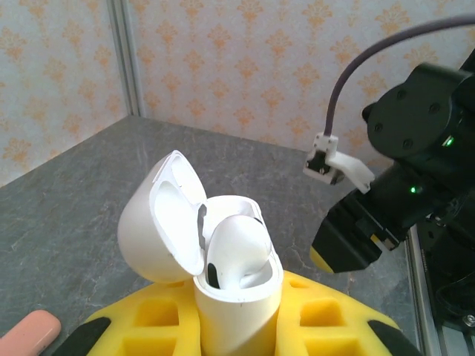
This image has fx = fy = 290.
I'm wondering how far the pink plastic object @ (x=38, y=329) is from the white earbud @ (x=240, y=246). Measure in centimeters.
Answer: 35.5 cm.
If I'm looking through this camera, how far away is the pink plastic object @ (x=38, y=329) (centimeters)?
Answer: 31.2 cm.
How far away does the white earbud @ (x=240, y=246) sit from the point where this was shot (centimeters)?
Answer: 6.8 cm.
